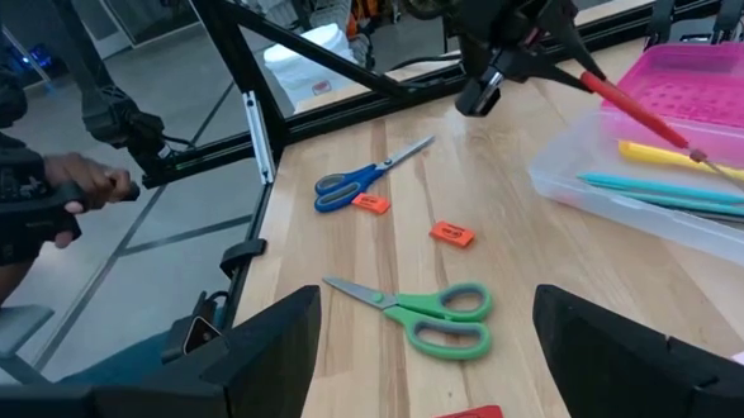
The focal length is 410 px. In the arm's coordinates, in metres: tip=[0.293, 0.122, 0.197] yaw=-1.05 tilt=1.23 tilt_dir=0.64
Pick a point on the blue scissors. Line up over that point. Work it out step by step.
Blue scissors: at (339, 188)
Where the gripper would land: below the picture
Offset right in the picture: about -0.146 m
Offset up in the picture: about 0.375 m
Picture right, in the arm's axes = (cos(yaw), sin(yaw)) = (cos(-1.05), sin(-1.05)) = (0.498, -0.867)
Picture up, in the arm's axes = (-sin(yaw), cos(yaw)) = (0.867, 0.498)
Move = offset right * picture right + offset up * picture up = -0.146 * (0.498, -0.867) + 0.375 * (0.867, 0.498) = (0.252, 0.313) m
Target = tip + move = (0.293, 0.122) + (0.252, 0.313) = (0.545, 0.435) m
Distance to move = sqrt(0.252^2 + 0.313^2) = 0.402 m
Lined up before the move (within 0.02 m)? 0.402 >= 0.02, so no
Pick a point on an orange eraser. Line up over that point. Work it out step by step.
Orange eraser: at (445, 232)
Where the gripper would land: below the picture
Offset right in the picture: about -0.017 m
Offset up in the picture: about 0.250 m
Picture right, in the arm's axes = (cos(yaw), sin(yaw)) = (cos(-1.05), sin(-1.05)) = (0.498, -0.867)
Picture up, in the arm's axes = (-sin(yaw), cos(yaw)) = (0.867, 0.498)
Move = offset right * picture right + offset up * picture up = -0.017 * (0.498, -0.867) + 0.250 * (0.867, 0.498) = (0.208, 0.139) m
Target = tip + move = (0.293, 0.122) + (0.208, 0.139) = (0.501, 0.261) m
Distance to move = sqrt(0.208^2 + 0.139^2) = 0.250 m
Lined up before the move (within 0.02 m)? 0.250 >= 0.02, so no
